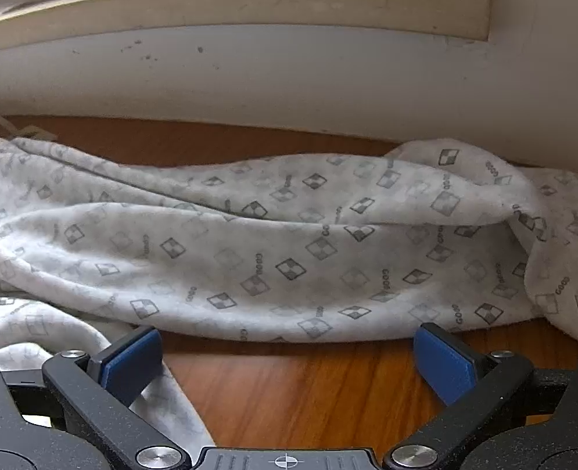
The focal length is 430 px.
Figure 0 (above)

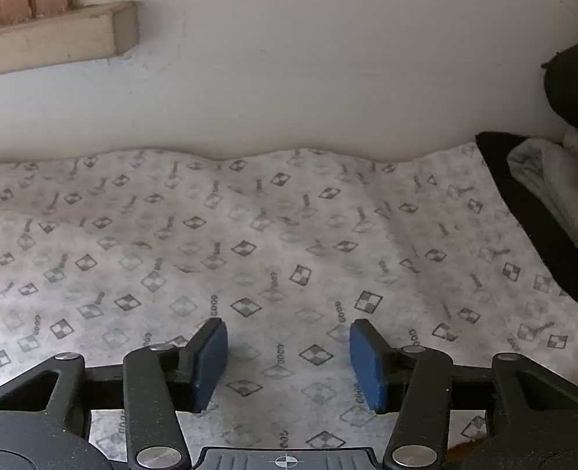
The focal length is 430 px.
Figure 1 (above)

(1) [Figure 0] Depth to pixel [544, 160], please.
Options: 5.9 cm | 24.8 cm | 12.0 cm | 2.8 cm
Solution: 24.8 cm
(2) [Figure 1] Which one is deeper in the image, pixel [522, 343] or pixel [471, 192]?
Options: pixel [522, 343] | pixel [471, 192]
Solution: pixel [471, 192]
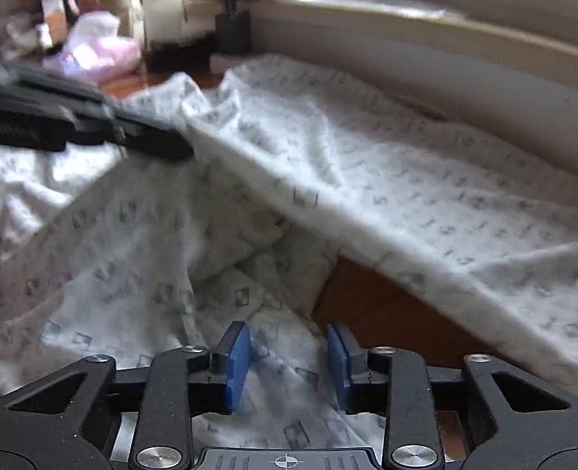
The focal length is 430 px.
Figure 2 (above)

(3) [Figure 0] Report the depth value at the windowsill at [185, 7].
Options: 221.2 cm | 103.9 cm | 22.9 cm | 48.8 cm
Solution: 22.9 cm
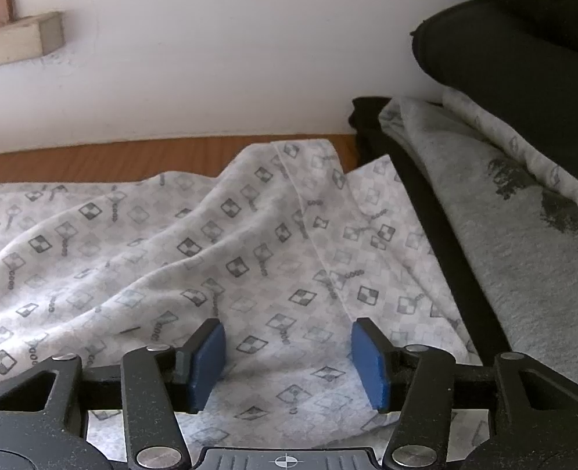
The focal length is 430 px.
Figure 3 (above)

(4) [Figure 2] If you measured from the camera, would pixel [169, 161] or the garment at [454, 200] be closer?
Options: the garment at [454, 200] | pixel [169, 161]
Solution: pixel [169, 161]
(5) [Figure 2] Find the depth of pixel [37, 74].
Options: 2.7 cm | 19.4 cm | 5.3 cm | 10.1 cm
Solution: 19.4 cm
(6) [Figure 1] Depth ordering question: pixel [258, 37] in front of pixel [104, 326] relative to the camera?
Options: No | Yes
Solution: No
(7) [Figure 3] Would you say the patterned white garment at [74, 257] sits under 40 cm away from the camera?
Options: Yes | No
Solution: Yes
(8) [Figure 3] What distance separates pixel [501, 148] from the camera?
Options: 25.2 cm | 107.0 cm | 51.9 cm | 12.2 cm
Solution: 25.2 cm
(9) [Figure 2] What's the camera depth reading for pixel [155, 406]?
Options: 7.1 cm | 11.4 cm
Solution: 7.1 cm
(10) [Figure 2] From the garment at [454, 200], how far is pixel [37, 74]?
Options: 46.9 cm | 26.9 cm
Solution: 26.9 cm
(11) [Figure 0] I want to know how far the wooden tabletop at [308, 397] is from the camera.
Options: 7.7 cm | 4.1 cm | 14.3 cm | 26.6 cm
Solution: 14.3 cm
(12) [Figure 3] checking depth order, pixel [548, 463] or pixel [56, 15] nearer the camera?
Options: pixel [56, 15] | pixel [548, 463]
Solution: pixel [548, 463]
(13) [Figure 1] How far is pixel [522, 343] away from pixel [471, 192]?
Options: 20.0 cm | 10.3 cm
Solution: 10.3 cm
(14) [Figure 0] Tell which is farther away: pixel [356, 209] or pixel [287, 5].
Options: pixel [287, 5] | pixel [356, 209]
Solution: pixel [287, 5]
